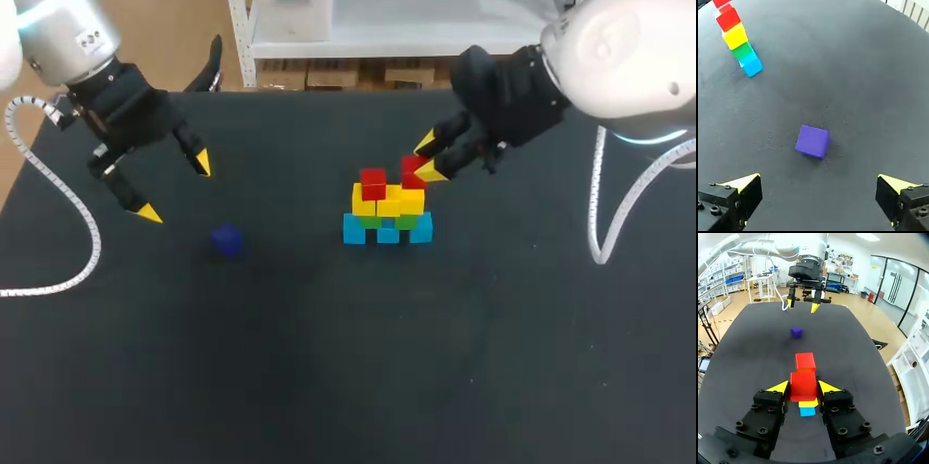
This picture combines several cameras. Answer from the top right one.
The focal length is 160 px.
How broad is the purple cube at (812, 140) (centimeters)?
Around 3.4 centimetres across.
